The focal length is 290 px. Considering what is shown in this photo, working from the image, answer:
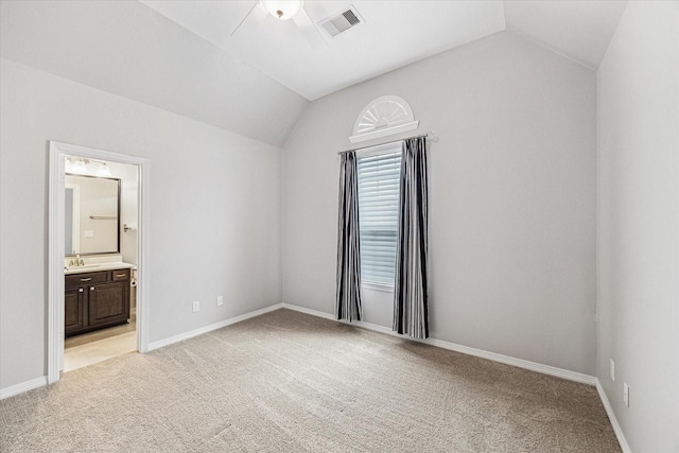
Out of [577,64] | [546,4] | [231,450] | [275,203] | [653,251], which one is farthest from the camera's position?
[275,203]

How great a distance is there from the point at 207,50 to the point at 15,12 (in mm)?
1316

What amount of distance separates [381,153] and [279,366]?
2.61 metres

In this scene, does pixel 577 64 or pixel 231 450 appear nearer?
pixel 231 450

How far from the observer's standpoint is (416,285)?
3.12 metres

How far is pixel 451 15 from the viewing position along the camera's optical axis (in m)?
2.53

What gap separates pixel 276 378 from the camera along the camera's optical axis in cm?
251

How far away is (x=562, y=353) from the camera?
2.46 metres

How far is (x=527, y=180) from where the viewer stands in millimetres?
2605

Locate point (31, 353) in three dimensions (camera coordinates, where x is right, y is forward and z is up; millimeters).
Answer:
(-2486, 2332, -1027)

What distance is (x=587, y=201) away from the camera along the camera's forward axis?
2.35 metres

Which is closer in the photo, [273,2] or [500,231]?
[273,2]

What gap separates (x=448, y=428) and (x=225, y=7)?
3576 mm

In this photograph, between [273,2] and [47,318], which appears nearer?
[273,2]

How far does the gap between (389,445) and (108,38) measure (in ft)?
12.2

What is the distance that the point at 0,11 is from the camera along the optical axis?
6.57 ft

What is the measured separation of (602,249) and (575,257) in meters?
0.21

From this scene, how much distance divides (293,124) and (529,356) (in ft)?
13.2

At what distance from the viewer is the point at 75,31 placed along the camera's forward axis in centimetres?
230

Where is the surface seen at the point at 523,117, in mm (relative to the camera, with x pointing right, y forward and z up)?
(1669, 2621, 991)

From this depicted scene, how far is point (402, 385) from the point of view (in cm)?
238

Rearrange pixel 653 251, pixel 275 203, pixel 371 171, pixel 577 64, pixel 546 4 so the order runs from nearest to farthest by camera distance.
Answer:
pixel 653 251, pixel 546 4, pixel 577 64, pixel 371 171, pixel 275 203

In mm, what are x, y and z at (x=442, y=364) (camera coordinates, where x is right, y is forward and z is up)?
(976, 2729, -1302)
